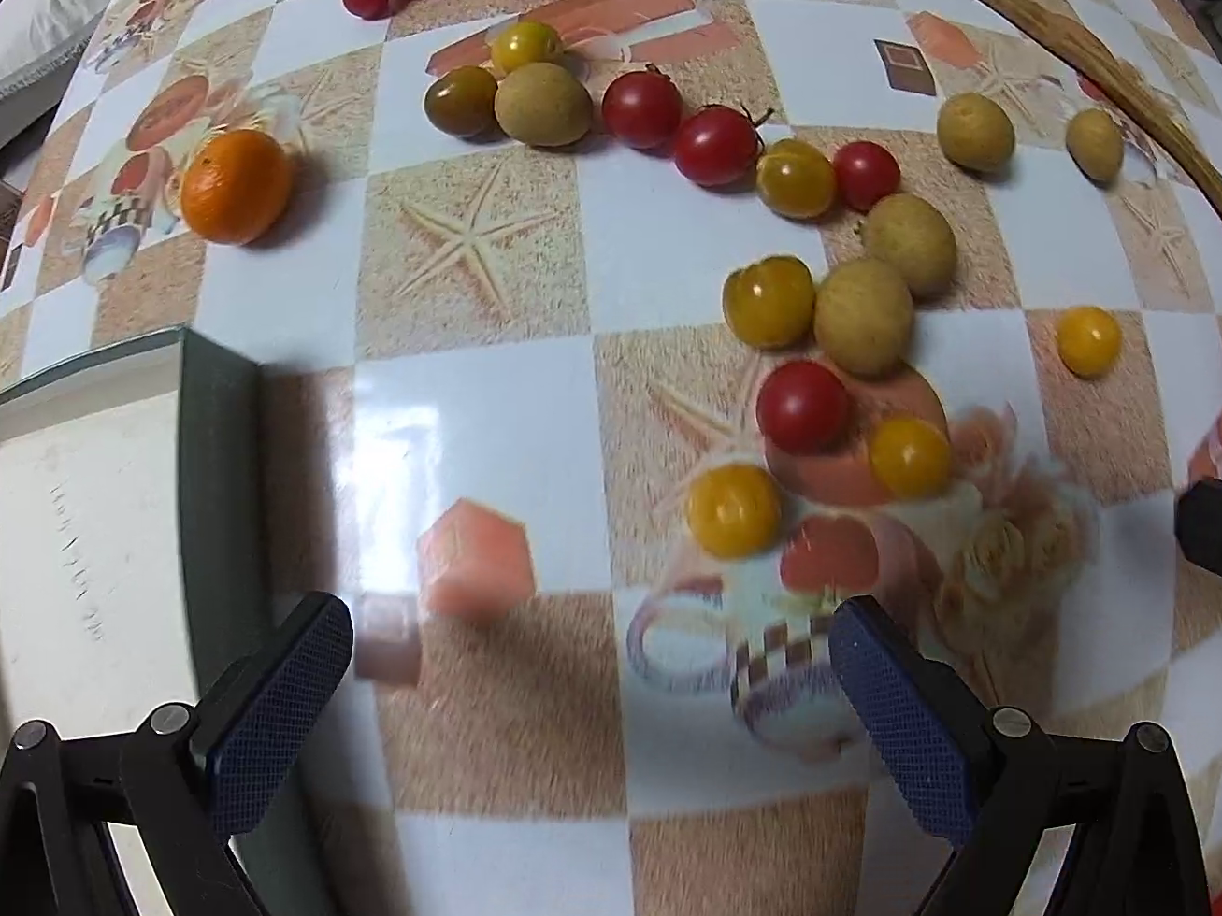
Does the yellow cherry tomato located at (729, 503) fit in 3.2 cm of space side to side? Yes.
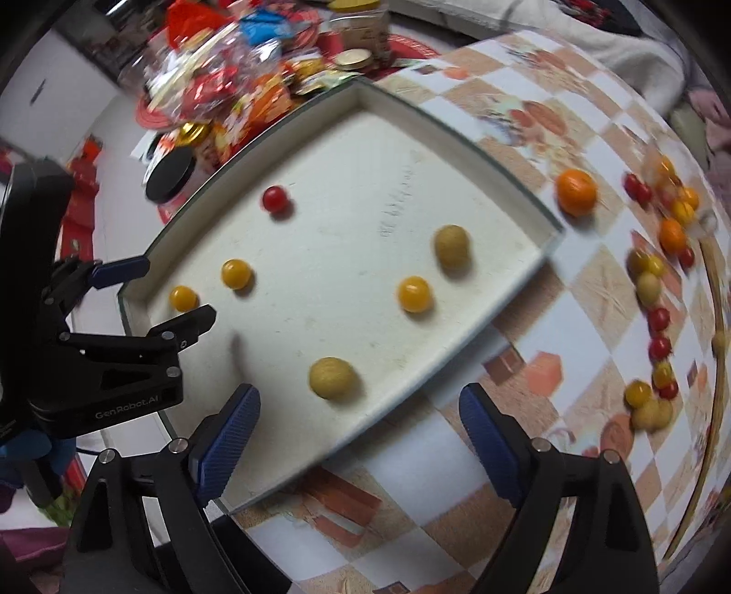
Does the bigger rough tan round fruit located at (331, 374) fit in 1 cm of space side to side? No.
